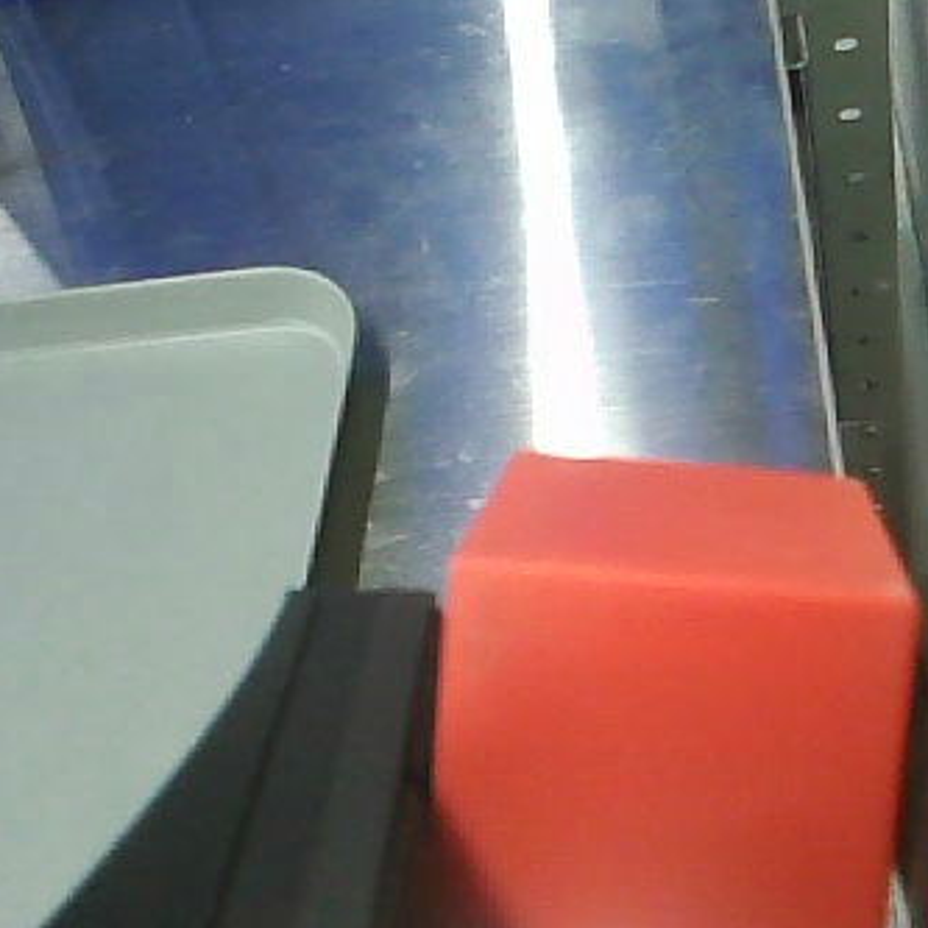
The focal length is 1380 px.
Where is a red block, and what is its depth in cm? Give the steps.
Location: (678, 642)
Opposite edges: (438, 715), (902, 757)
Size in the image = sqrt((902 - 438)^2 + (757 - 715)^2) = 466 px
True size ≈ 3.3 cm
Distance from the camera = focal length * true size / size in the image = 1380 * 3.3 / 466 = 9.8 cm
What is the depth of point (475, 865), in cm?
9.8
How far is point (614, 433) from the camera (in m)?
0.365
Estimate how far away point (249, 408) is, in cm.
38.7
